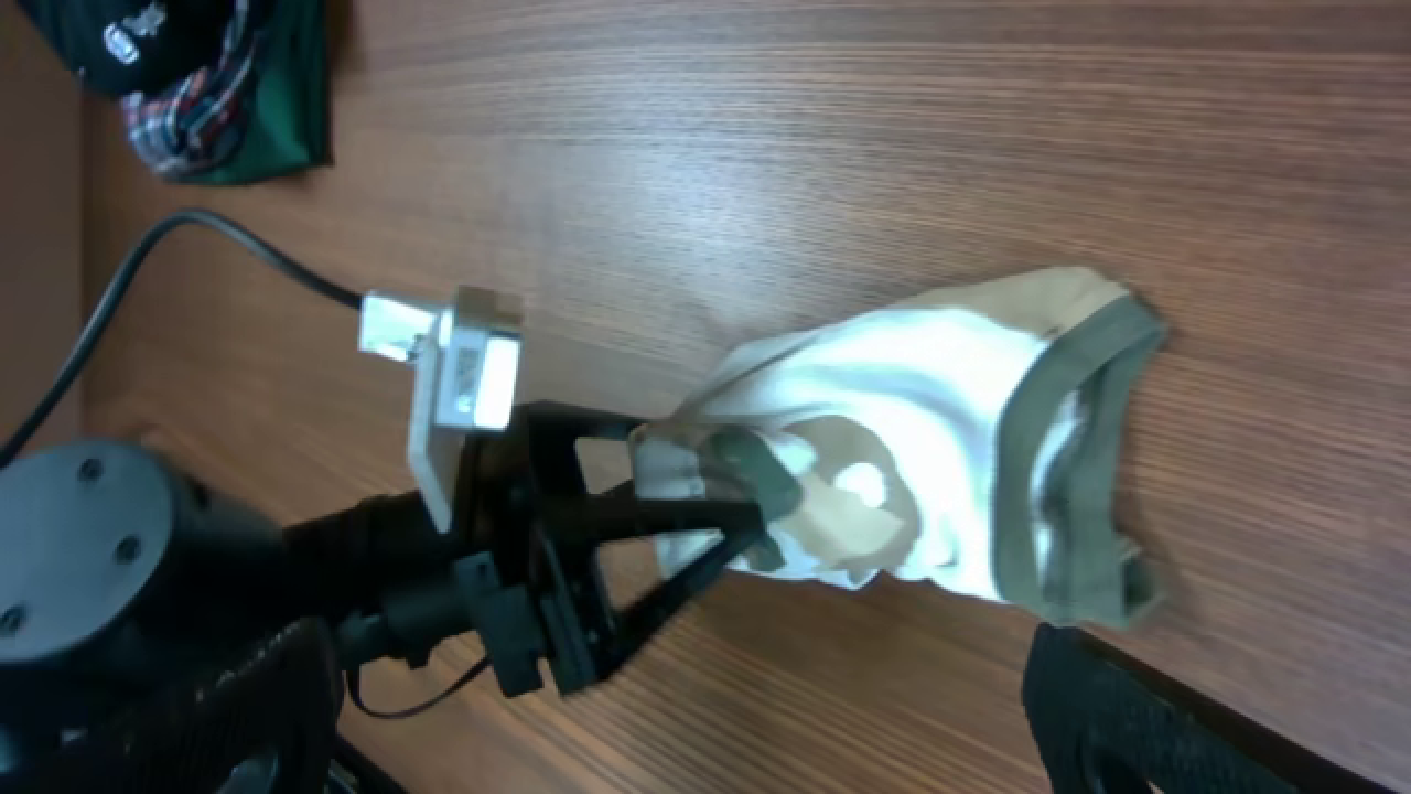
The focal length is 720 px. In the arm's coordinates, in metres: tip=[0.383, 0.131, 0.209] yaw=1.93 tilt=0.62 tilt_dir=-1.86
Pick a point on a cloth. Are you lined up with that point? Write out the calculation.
Cloth: at (949, 451)
Going straight down, the gripper lands at: (961, 462)
Error right in the image ≈ -0.005 m
Error up in the image ≈ 0.004 m
Image right, in the arm's axes = (cos(yaw), sin(yaw)) = (cos(1.93), sin(1.93)) = (-0.352, 0.936)
Image up, in the arm's axes = (-sin(yaw), cos(yaw)) = (-0.936, -0.352)
Move = error right × image right + error up × image up = -0.005 × (-0.352, 0.936) + 0.004 × (-0.936, -0.352) = (-0.002, -0.006) m
New position = tip + move = (0.383, 0.131) + (-0.002, -0.006) = (0.381, 0.125) m
Distance to move = √((-0.002)² + (-0.006)²) = 0.006 m
Lined up (within 0.02 m)? 0.006 < 0.02, so yes
